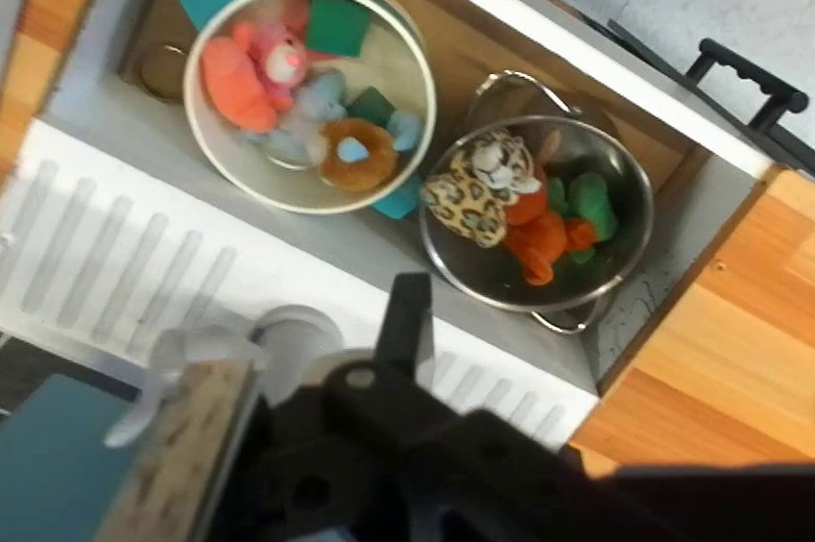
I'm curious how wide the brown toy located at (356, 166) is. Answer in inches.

1.5 inches

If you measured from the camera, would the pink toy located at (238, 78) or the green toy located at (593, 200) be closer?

The pink toy

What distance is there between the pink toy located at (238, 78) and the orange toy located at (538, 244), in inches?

7.2 inches

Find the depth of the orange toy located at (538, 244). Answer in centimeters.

43.8 centimeters

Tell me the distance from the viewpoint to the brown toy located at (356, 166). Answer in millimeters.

399 millimeters

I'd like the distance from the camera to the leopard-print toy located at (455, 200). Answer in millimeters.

408 millimeters

